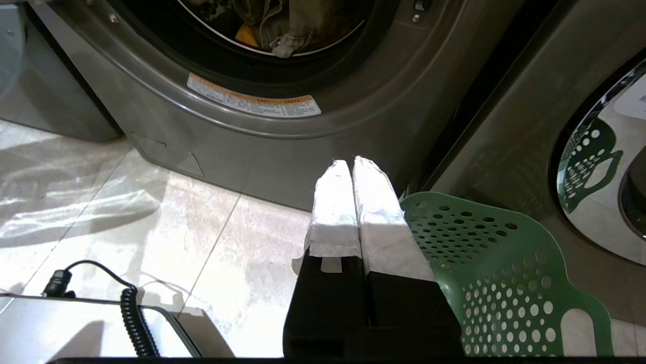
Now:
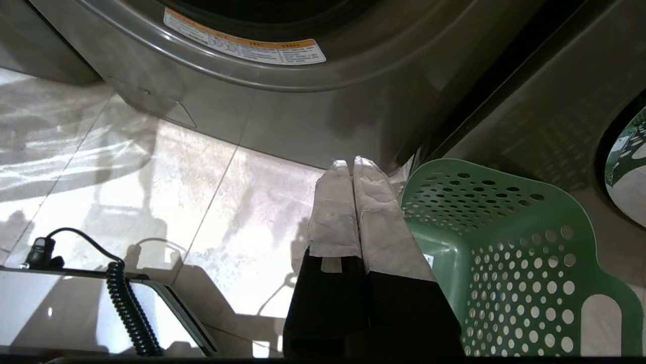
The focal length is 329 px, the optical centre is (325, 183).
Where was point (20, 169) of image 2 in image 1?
[37, 216]
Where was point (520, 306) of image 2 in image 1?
[509, 333]
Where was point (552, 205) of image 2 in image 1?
[525, 233]
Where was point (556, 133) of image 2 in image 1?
[514, 165]
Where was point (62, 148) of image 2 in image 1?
[78, 197]
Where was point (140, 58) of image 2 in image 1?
[162, 114]
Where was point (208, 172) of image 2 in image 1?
[212, 218]
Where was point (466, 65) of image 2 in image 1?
[434, 112]
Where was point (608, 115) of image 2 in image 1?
[548, 146]
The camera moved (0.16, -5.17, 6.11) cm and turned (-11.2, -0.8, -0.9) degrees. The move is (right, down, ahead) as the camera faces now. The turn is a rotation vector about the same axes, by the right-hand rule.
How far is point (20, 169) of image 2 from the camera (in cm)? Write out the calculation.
In image 1: (37, 216)
Lens distortion: small
With the camera's turn undone = (37, 216) rotated by (11.2, 0.8, 0.9) degrees = (45, 147)
Disparity in x = 45 - 20 = 25 px
Pixels from centre = 45 - 325 = -280 px
Depth = (focal length × move right - pixels from centre × move ahead) / disparity = (329 × 0.16 - (-280) × 6.11) / 25 = (52.64 - (-1710.8)) / 25 = 1763.44 / 25 = 70.5 cm
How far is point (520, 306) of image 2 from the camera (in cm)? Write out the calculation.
In image 1: (509, 333)
Lens distortion: small
With the camera's turn undone = (509, 333) rotated by (11.2, 0.8, 0.9) degrees = (501, 264)
Disparity in y = 264 - 306 = -42 px
Pixels from centre = 264 - 183 = 81 px
Depth = (focal length × move down - pixels from centre × move ahead) / disparity = (329 × (-5.17) - 81 × 6.11) / (-42) = (-1700.93 - 494.91) / (-42) = -2195.84 / (-42) = 52.3 cm
